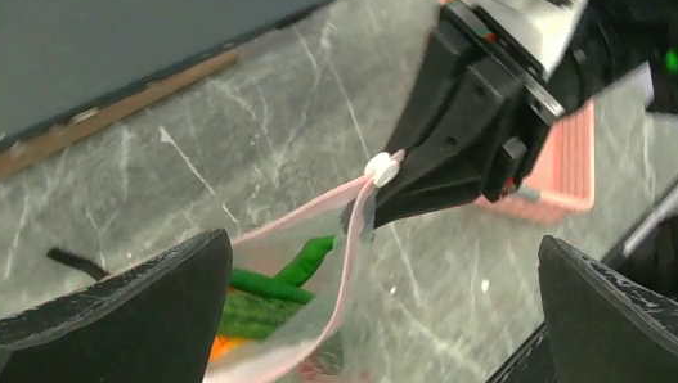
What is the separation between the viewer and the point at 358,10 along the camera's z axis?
753 millimetres

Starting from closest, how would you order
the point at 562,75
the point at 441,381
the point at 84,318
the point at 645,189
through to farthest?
1. the point at 84,318
2. the point at 562,75
3. the point at 441,381
4. the point at 645,189

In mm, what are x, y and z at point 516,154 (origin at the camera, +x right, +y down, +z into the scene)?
(89, -18, 269)

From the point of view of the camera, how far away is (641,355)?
0.080m

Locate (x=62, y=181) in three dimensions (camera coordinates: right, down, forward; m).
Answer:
(-0.272, -0.010, 0.587)

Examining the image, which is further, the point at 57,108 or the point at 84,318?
the point at 57,108

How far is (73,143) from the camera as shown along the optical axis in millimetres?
606

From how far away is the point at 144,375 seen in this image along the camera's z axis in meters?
0.107

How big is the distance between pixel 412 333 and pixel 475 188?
0.311 m

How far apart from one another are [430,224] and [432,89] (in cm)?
38.5

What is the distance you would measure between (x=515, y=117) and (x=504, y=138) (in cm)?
1.5

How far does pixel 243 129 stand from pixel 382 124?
0.165 meters

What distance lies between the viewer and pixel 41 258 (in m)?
0.552

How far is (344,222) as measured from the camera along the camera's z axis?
0.294m

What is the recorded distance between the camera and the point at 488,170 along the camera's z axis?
284 millimetres

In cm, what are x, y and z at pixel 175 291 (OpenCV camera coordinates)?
(-3.3, 2.0, 11.9)

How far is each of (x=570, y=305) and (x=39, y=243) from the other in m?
0.551

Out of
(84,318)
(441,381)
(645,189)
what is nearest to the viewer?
(84,318)

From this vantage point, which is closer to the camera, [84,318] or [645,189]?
[84,318]

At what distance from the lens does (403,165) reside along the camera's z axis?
280 mm

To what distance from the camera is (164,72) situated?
39.6cm

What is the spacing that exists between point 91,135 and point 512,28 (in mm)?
503
